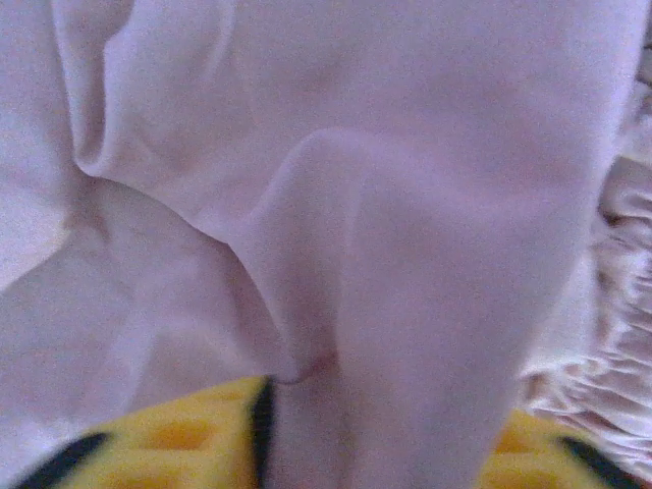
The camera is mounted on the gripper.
Estimate the distance that separates pixel [530, 473] and pixel [112, 444].
A. 2 centimetres
B. 4 centimetres
C. 3 centimetres
D. 6 centimetres
D
Estimate the distance that separates pixel [168, 421] and pixel [215, 399]. No need to be exact.
1 centimetre
Estimate the distance that separates pixel [96, 453] and pixel [153, 427]. No need to be exact.
1 centimetre
